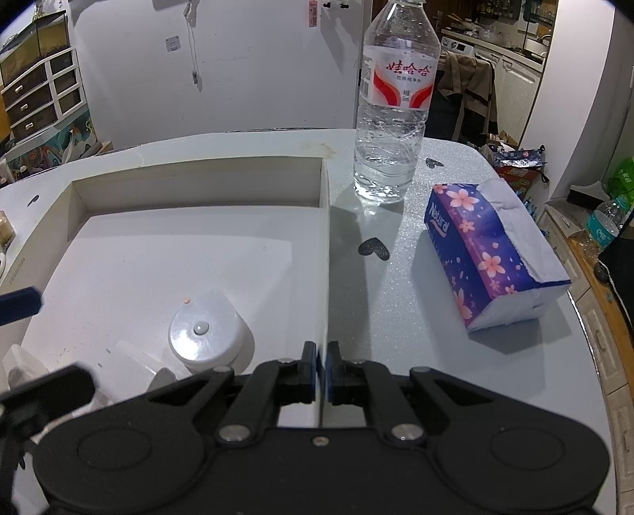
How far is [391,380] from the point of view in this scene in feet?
0.26

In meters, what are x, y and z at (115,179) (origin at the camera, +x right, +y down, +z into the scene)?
(-0.230, -0.106, 0.257)

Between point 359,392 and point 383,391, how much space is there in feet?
0.06

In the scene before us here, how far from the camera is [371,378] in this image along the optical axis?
0.263 feet

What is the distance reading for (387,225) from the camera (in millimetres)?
271

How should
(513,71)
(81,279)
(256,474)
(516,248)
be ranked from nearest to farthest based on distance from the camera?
(256,474), (516,248), (81,279), (513,71)

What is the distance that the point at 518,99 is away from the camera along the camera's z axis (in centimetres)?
123.3

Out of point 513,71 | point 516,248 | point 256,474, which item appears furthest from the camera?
point 513,71

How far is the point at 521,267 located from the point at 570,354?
0.11 metres

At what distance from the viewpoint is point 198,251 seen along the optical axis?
0.799 feet

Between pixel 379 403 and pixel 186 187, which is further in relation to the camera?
pixel 186 187

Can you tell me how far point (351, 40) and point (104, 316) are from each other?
3.359 feet

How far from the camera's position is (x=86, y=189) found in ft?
0.85

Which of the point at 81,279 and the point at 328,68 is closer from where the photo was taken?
the point at 81,279

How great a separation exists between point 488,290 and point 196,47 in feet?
3.66

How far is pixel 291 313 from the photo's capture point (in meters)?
0.21

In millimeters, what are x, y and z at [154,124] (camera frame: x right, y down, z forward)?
(-682, -608, 937)

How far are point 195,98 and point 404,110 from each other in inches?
39.62

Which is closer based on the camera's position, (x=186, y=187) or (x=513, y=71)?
(x=186, y=187)

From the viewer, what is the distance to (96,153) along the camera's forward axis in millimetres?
906

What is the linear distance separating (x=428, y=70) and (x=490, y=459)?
25.0cm

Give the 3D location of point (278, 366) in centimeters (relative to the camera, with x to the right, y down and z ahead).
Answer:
(-1.4, 2.9, 9.1)

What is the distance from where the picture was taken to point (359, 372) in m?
0.09
